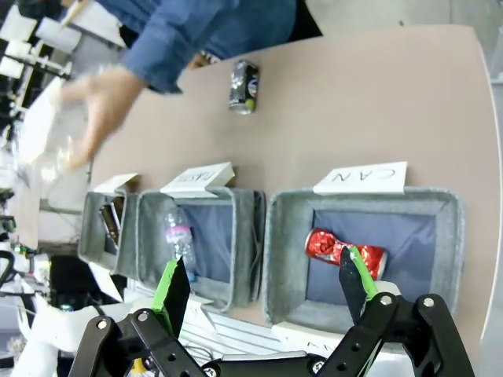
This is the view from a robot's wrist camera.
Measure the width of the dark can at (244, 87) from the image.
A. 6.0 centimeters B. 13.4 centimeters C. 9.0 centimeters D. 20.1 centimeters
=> A
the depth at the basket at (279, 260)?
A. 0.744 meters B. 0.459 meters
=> B
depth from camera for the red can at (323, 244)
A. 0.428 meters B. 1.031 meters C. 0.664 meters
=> A
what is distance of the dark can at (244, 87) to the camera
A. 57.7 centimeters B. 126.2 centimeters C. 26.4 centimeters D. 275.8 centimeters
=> A
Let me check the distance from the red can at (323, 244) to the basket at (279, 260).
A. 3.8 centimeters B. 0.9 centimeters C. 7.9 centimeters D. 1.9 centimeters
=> C
